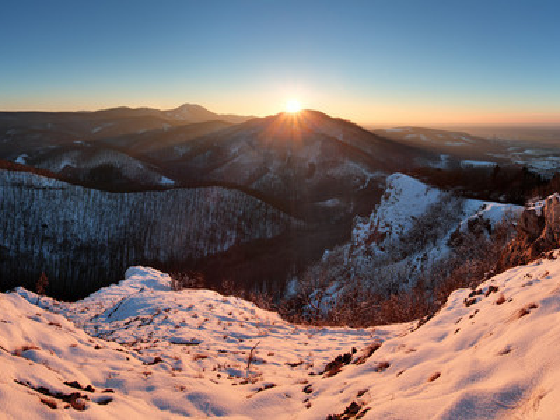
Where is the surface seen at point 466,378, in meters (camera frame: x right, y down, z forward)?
(2.17, 1.95, 4.40)

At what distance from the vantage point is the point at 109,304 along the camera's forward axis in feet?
56.0

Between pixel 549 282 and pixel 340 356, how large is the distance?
4090 mm

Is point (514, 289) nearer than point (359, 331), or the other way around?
point (514, 289)

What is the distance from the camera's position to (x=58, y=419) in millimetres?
3859

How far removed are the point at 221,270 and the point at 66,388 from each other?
238ft

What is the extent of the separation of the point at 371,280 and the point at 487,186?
61.0 ft

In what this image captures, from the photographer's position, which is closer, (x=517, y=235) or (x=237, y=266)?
(x=517, y=235)

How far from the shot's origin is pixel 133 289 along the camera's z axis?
839 inches

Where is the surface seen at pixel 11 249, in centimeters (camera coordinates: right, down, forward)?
(-5445, 814, 7997)

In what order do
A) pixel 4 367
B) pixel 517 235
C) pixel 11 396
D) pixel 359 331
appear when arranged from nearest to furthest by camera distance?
pixel 11 396 < pixel 4 367 < pixel 359 331 < pixel 517 235

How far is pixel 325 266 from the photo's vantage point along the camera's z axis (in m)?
47.7

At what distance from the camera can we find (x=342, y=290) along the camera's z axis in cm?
3294

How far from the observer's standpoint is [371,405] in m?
4.65

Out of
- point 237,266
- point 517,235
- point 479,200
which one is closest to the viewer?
point 517,235

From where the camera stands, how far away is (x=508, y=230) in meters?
24.6

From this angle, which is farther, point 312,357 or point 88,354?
point 312,357

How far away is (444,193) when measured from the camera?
131ft

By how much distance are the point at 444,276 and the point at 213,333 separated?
19989 mm

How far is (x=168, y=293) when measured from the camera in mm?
17107

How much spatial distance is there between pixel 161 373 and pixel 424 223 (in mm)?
34880

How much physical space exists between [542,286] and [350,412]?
4295 millimetres

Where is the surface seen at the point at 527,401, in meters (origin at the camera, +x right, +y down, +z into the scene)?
(2.28, 1.76, 3.49)
